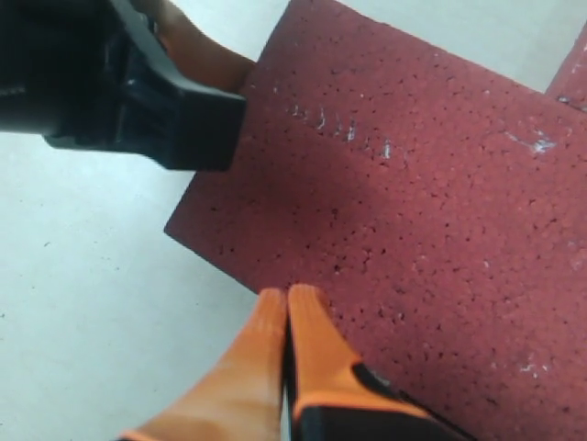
Need depth of pixel (153, 424) from the camera. -> about 6.1 cm
Tell me the distance from the viewpoint to pixel (578, 260). -> about 15.5 cm
Tell me how far it is between pixel (321, 115) and pixel (578, 260). -> about 10.4 cm
Length of the straight line joining pixel (217, 249) and pixel (529, 25)? -> about 17.6 cm
